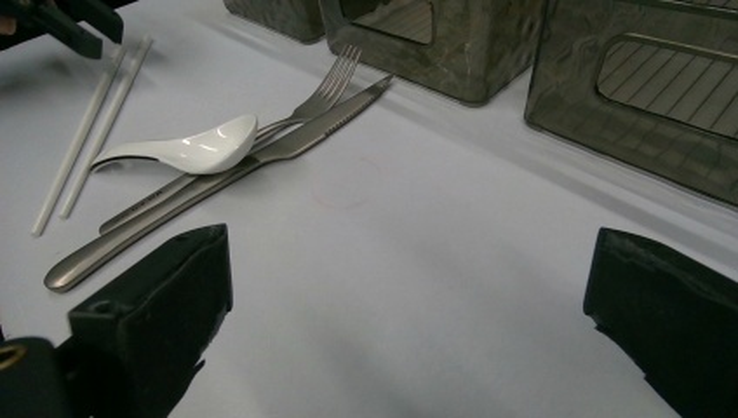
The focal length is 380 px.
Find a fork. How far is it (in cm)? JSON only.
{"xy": [324, 98], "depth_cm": 26.4}
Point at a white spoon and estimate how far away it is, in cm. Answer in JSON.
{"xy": [206, 152], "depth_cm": 21.2}
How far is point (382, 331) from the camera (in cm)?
15.2
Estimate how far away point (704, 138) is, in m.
0.16
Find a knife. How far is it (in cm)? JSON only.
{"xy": [77, 265], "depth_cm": 19.1}
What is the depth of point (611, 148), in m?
0.19
